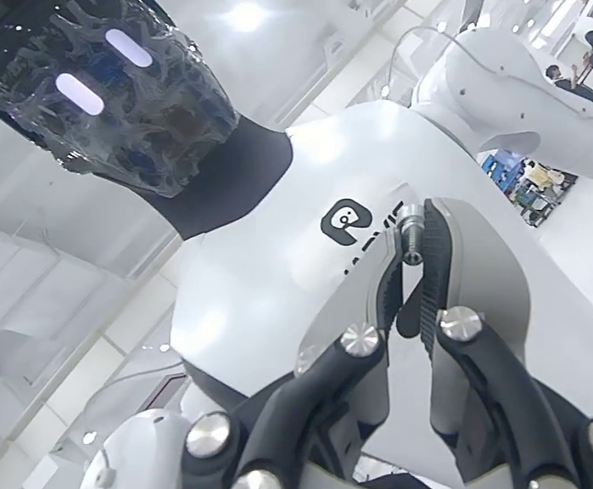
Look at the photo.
please estimate depth for the spot at pixel (117,24)
No need to be exact. 34 cm
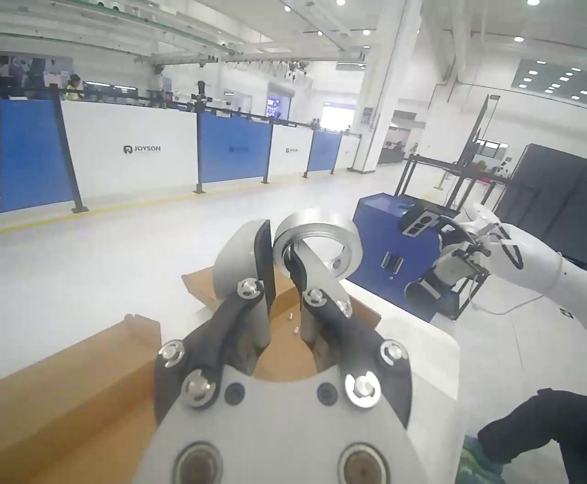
please estimate depth for the spot at pixel (353,182)
No need to be exact. 576 cm
